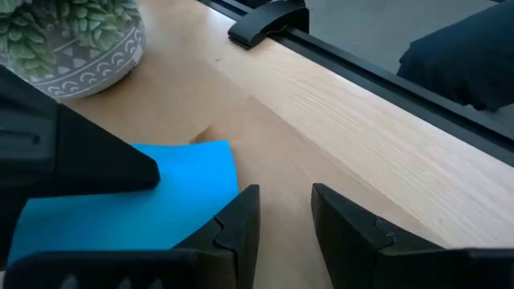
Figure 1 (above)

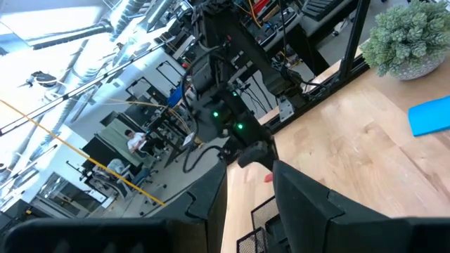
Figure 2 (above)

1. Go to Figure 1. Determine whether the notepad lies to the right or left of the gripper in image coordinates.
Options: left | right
left
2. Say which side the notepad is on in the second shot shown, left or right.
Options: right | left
right
